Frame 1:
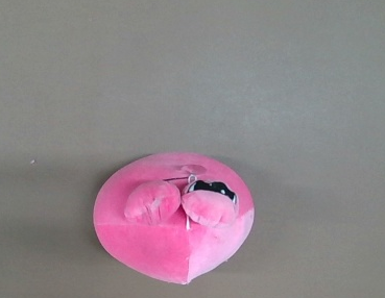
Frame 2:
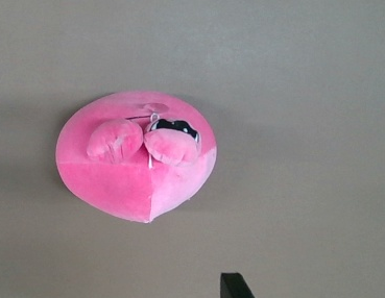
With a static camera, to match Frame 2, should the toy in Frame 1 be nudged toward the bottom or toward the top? Toward the top
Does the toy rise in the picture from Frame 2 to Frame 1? No
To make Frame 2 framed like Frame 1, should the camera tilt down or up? Up
